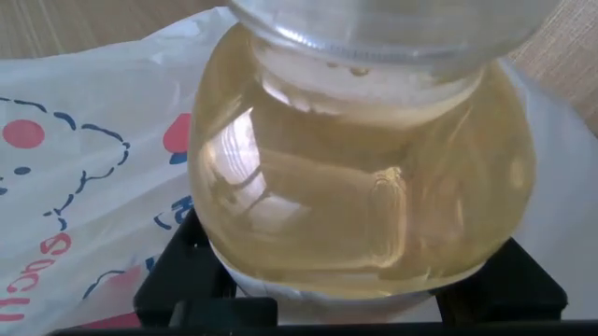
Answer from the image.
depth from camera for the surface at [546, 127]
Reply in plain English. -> From where the picture was taken, the surface at [546, 127] is about 24.6 cm away.
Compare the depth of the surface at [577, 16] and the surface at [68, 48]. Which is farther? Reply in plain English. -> From the camera's viewpoint, the farther of the surface at [577, 16] and the surface at [68, 48] is the surface at [68, 48].
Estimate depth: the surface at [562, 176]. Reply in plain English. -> In camera coordinates, the surface at [562, 176] has a depth of 23.2 cm.
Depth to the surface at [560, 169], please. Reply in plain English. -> The distance from the camera to the surface at [560, 169] comes out to 23.5 cm.
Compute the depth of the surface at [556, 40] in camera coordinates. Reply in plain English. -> From the look of it, the surface at [556, 40] is 22.9 cm from the camera.
